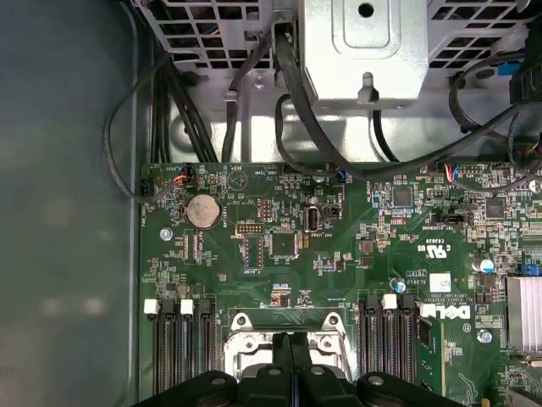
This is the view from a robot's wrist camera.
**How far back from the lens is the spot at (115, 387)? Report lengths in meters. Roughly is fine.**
Its depth is about 0.18 m.

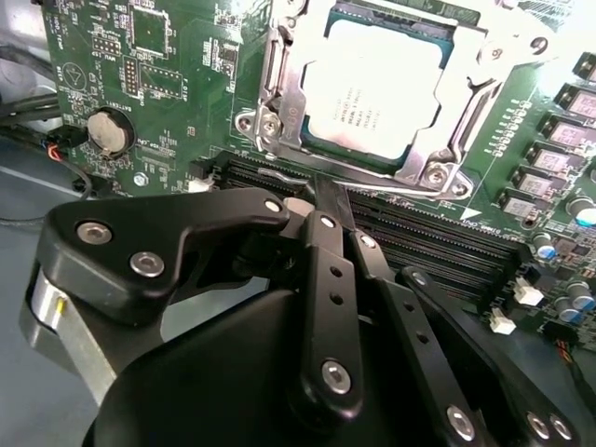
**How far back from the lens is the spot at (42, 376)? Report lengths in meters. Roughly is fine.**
Its depth is about 0.13 m.

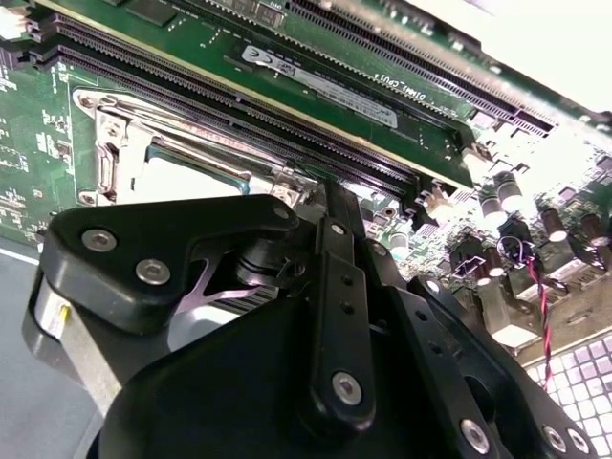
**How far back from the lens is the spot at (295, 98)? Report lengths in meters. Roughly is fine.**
Its depth is about 0.10 m.

